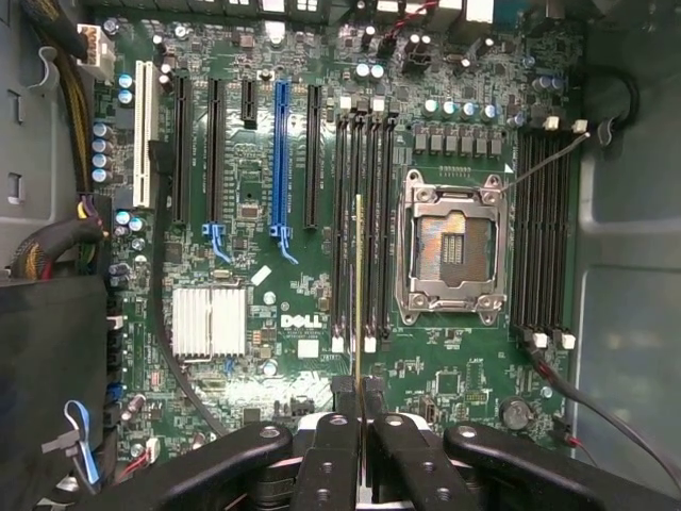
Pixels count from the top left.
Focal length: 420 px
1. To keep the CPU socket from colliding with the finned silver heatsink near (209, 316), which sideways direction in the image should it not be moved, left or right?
Left.
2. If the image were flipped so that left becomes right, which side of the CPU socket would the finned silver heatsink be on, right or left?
Right.
